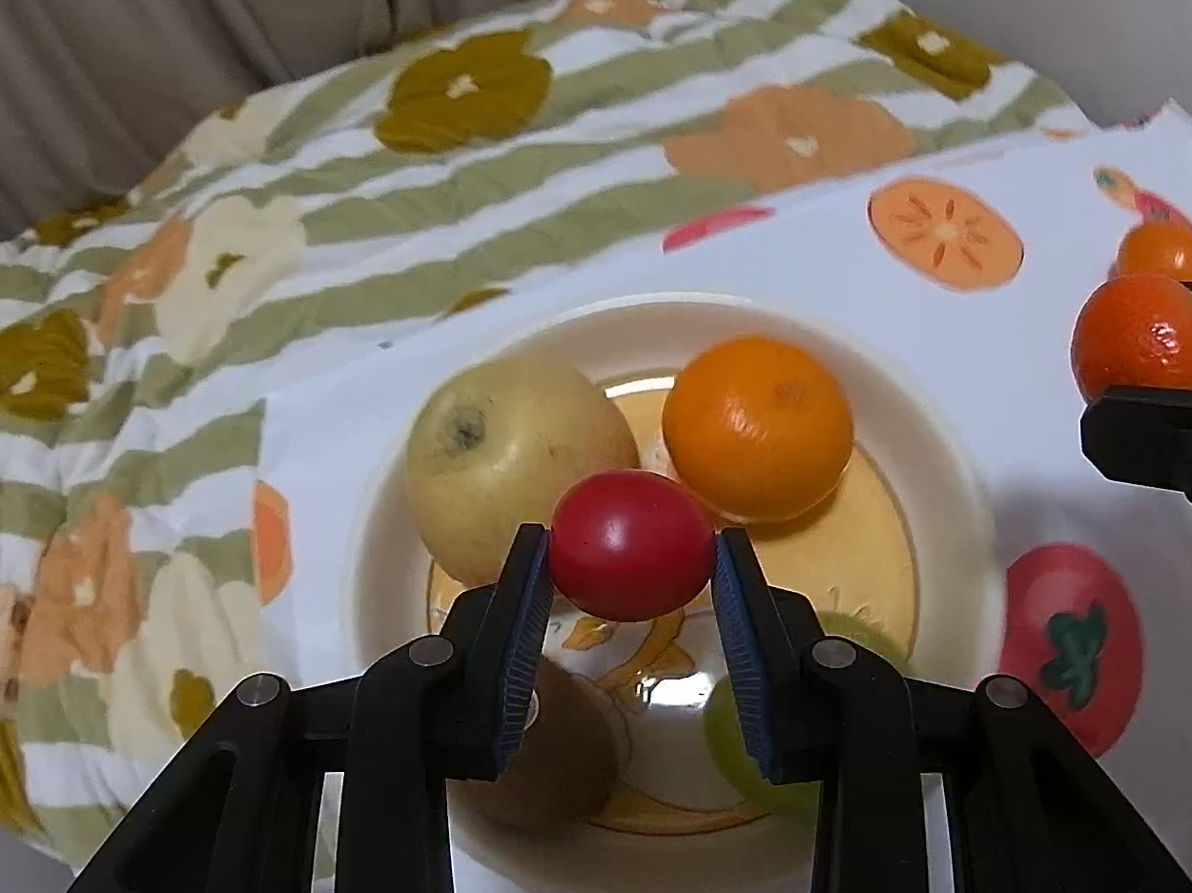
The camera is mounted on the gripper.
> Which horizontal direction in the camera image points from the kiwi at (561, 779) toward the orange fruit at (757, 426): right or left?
right
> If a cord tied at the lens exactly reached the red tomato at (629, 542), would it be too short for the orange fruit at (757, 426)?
yes
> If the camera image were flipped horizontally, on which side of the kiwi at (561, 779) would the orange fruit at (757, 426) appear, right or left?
left
